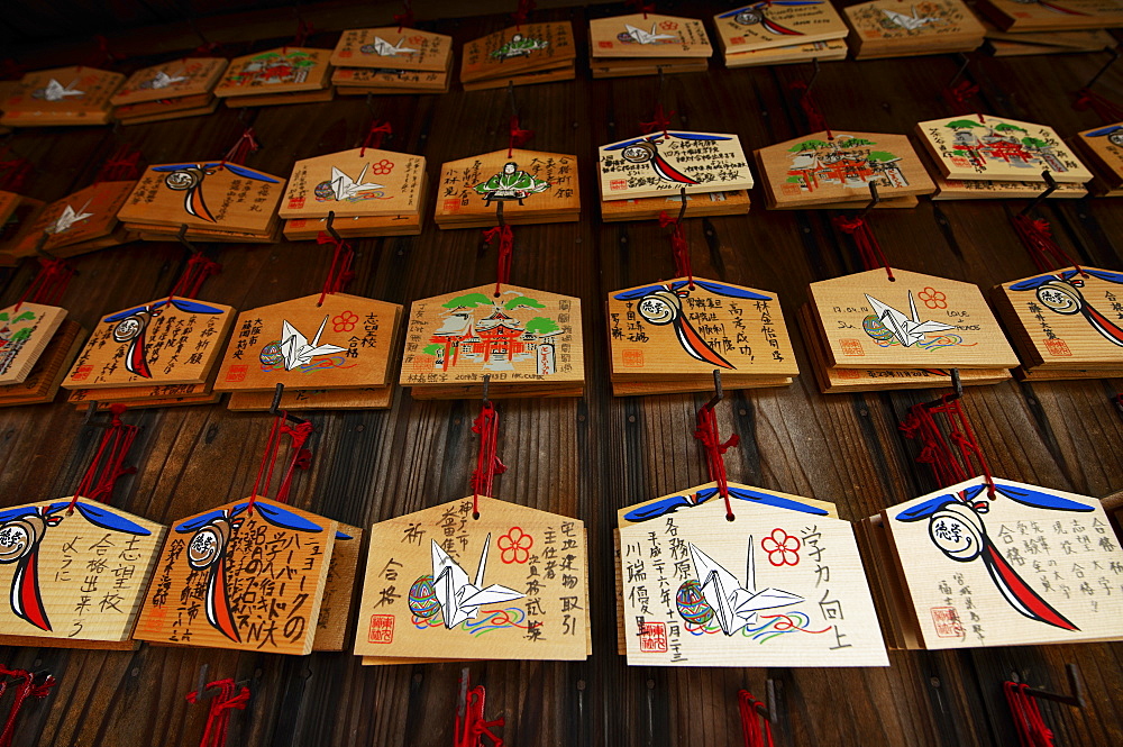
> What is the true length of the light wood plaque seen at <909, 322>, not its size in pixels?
12.8 centimeters
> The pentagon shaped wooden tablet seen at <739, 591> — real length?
13.7 centimeters
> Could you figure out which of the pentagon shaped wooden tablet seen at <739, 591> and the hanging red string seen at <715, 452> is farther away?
the hanging red string
